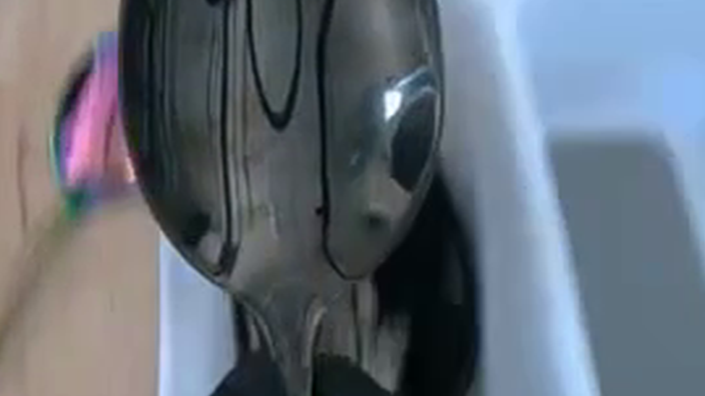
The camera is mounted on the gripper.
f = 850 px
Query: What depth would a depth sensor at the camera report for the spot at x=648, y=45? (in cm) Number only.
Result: 20
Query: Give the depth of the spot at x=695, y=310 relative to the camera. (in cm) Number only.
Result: 19
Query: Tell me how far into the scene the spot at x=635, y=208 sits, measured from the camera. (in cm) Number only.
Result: 21
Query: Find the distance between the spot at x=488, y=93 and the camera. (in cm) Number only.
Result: 18
